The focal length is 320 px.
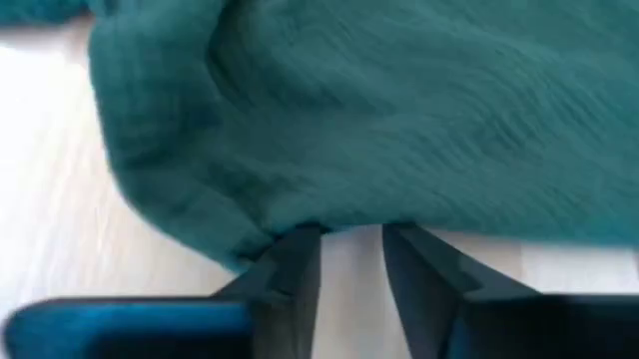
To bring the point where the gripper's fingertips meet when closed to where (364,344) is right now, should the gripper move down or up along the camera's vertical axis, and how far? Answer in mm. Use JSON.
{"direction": "down", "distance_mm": 37}

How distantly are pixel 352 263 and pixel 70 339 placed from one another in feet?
0.290

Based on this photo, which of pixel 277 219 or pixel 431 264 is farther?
pixel 277 219

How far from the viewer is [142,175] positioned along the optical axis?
0.340 feet

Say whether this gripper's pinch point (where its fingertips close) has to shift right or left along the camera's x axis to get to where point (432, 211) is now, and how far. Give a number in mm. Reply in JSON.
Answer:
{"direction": "right", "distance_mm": 27}

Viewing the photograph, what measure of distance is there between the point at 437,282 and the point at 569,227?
75 millimetres

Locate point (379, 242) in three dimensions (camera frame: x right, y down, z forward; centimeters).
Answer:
(2.1, 2.2, 11.6)

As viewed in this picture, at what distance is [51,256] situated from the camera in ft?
0.355

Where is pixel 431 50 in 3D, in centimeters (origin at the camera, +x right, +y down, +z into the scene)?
(4.2, -4.9, 12.2)

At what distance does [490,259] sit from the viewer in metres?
0.117

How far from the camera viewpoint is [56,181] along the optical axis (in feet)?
0.372

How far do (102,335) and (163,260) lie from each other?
0.259 ft

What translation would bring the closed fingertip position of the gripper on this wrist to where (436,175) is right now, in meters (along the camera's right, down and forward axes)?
(0.030, -0.021, 0.003)

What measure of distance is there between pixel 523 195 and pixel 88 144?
0.520ft

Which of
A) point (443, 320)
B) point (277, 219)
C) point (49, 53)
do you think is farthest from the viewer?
point (49, 53)

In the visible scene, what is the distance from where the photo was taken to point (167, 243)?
109 mm

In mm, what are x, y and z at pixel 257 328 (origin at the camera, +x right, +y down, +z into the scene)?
(-7, 17, 36)

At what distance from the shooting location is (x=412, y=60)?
0.122m

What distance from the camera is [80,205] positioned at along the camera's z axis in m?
0.112

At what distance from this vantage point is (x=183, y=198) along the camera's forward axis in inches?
4.11

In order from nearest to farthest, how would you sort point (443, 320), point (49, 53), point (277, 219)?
point (443, 320), point (277, 219), point (49, 53)

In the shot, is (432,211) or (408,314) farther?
(432,211)

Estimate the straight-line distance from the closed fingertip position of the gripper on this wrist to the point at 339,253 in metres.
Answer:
0.009

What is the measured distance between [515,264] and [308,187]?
0.082 m

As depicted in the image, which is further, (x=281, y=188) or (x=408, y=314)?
(x=281, y=188)

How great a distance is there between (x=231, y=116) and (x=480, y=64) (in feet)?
0.308

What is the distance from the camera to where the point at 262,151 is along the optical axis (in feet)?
0.367
